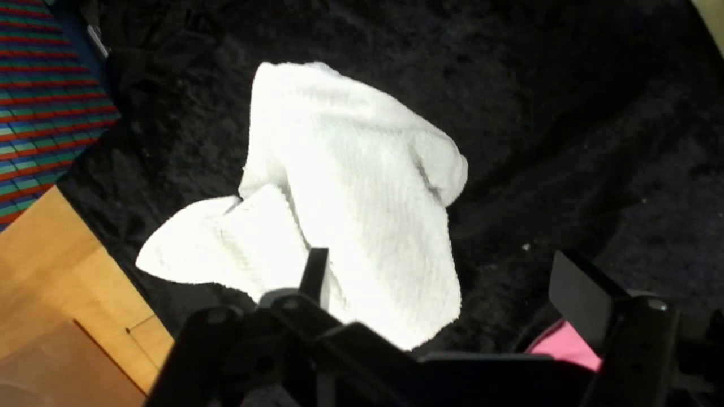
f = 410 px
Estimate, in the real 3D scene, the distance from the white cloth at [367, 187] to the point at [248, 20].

Estimated: 14.6 centimeters.

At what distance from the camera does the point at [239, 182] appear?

32.2 centimeters, roughly.

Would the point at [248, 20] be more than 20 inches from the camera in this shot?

no

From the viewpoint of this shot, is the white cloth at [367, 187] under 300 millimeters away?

yes

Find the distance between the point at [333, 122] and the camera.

About 25.8 centimeters from the camera.

